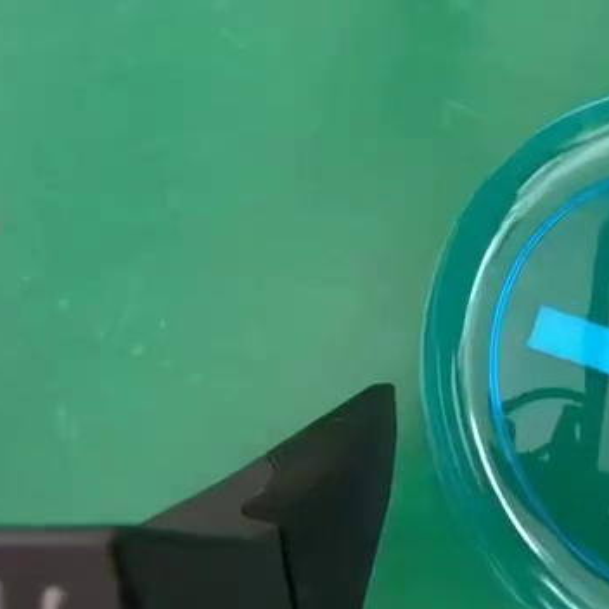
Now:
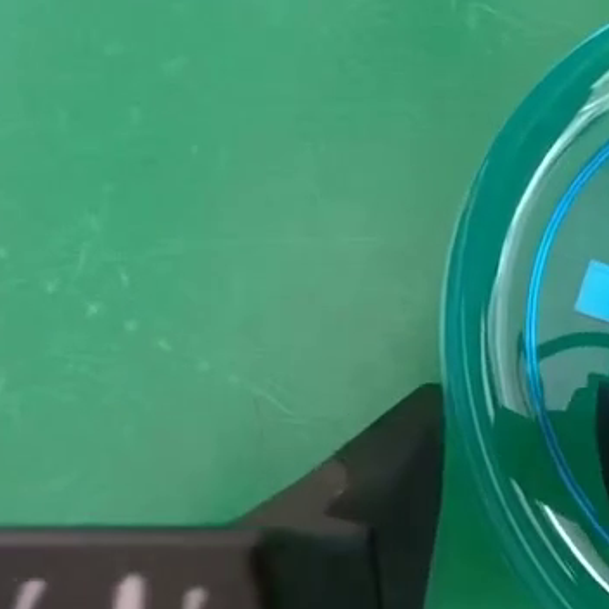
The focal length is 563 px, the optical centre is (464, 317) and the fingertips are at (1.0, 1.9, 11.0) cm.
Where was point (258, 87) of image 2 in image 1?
[272, 169]
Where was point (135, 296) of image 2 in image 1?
[171, 340]
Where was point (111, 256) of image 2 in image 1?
[152, 307]
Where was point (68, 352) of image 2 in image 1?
[114, 386]
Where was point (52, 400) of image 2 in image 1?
[101, 426]
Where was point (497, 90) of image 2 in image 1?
[466, 173]
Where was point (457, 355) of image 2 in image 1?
[433, 386]
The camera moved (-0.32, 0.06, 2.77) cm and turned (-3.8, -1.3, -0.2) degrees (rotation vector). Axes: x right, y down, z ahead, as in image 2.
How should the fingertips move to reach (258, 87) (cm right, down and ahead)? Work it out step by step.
Match in image 1: (272, 169)
Lens distortion: small
Corrected for the turn = (272, 169) rotated by (3.8, 1.3, 0.2) degrees = (283, 129)
Parallax in y = 129 - 87 = 42 px
Pixels from centre = 129 - 317 = -188 px
Depth = (focal length × move down - pixels from centre × move ahead) / parallax = (563 × 0.06 - (-188) × 2.77) / 42 = (33.78 - (-520.76)) / 42 = 554.54 / 42 = 13.2 cm
Right of the camera = (x - centre x) × depth / focal length = (258 - 464) × 13.2 / 563 = -4.8 cm
Down from the camera = (y - centre y) × depth / focal length = (87 - 317) × 13.2 / 563 = -5.4 cm
From the fingertips = (right, down, depth) - fingertips = (-4.8, -5.4, 13.2) - (1.0, 1.9, 11.0) = (-5.8, -7.3, 2.2) cm
Between the fingers? no
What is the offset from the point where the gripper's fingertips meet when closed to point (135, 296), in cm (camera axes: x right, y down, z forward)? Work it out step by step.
Match in image 1: (171, 340)
Lens distortion: small
Corrected for the turn = (171, 340) rotated by (3.8, 1.3, 0.2) degrees = (187, 302)
Parallax in x = 187 - 135 = 52 px
Pixels from centre = 187 - 464 = -277 px
Depth = (focal length × move right - pixels from centre × move ahead) / parallax = (563 × (-0.32) - (-277) × 2.77) / 52 = (-180.16 - (-767.29)) / 52 = 587.13 / 52 = 11.3 cm
Right of the camera = (x - centre x) × depth / focal length = (135 - 464) × 11.3 / 563 = -6.6 cm
Down from the camera = (y - centre y) × depth / focal length = (296 - 317) × 11.3 / 563 = -0.4 cm
From the fingertips = (right, down, depth) - fingertips = (-6.6, -0.4, 11.3) - (1.0, 1.9, 11.0) = (-7.6, -2.3, 0.3) cm
Between the fingers? no
